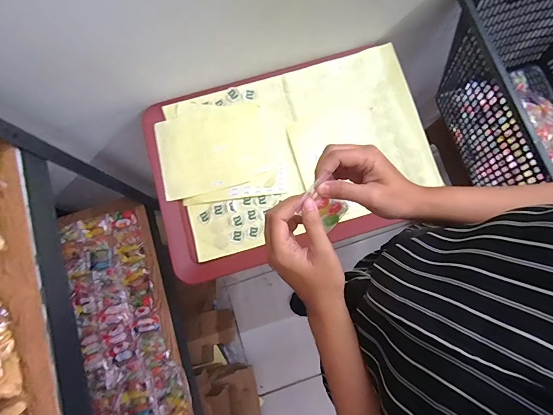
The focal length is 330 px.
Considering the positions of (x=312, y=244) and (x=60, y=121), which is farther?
(x=60, y=121)

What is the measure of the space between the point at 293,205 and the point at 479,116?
518mm

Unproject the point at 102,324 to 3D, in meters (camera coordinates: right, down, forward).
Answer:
(-0.389, 0.264, 0.792)

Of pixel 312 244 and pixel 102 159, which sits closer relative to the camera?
pixel 312 244

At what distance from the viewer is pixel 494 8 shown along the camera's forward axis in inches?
24.55

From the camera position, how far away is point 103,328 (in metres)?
0.791

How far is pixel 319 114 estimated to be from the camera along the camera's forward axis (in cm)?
66.1

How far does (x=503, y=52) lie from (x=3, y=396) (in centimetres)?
110.7

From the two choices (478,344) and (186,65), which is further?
(186,65)

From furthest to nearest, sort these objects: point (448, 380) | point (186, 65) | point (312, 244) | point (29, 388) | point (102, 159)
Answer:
point (102, 159), point (186, 65), point (29, 388), point (312, 244), point (448, 380)

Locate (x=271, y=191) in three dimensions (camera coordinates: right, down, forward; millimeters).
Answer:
(-7, -31, 641)

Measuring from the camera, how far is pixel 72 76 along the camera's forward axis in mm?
644

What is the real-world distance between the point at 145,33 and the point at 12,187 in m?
0.347

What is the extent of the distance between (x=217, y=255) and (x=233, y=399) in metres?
0.630

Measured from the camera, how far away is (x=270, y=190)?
0.641 metres

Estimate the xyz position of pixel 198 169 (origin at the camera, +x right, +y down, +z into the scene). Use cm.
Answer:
(-15.0, -7.4, 66.4)

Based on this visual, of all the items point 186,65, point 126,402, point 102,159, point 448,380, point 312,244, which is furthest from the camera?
point 102,159

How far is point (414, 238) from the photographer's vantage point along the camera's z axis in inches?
12.02

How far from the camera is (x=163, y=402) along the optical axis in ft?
2.461

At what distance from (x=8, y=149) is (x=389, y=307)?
1.762 ft

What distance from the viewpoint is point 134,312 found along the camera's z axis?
2.596 feet

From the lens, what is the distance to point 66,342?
1.551 ft

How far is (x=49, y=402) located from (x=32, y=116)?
49.5cm
